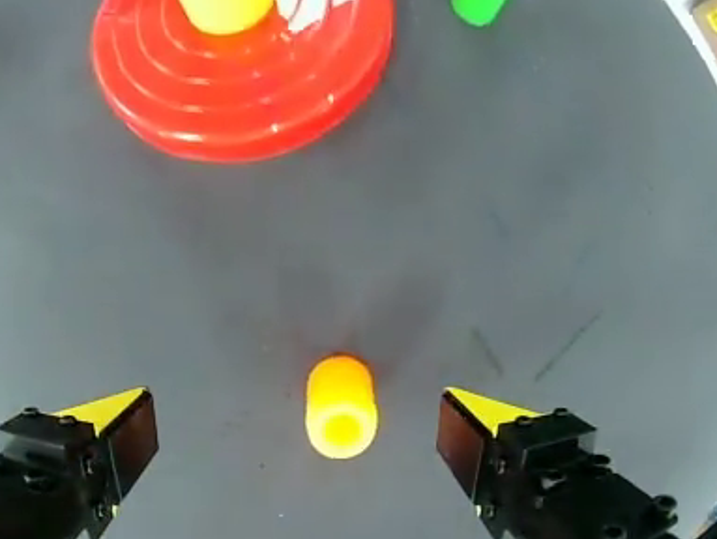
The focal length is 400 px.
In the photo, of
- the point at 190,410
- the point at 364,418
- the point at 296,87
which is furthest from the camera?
the point at 190,410

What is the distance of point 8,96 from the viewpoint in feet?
0.556

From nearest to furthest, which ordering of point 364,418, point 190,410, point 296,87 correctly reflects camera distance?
point 364,418, point 296,87, point 190,410

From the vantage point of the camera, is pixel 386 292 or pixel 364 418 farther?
pixel 386 292

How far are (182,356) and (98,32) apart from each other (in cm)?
19.0

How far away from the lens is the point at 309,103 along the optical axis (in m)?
0.170

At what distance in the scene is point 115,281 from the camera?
18.4 cm

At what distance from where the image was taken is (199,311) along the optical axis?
18.9 centimetres

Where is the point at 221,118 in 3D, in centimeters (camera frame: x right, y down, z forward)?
(-6.2, -7.0, 16.5)

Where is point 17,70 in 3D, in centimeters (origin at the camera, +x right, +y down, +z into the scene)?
(-22.9, -13.8, 16.9)

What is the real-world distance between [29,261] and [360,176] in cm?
20.4

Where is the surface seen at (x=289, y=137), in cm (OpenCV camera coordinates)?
(-3.2, -6.3, 18.0)

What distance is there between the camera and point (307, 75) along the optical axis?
0.551 ft

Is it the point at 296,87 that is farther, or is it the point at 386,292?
the point at 386,292

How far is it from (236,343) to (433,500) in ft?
0.484

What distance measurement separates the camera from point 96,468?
0.203 ft

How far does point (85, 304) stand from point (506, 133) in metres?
0.253

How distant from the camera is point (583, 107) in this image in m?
0.201

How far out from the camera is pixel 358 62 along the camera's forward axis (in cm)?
17.0

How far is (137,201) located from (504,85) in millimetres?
212

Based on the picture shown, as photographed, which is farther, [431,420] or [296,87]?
[431,420]

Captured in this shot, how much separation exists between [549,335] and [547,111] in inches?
5.04

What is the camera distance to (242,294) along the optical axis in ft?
0.623
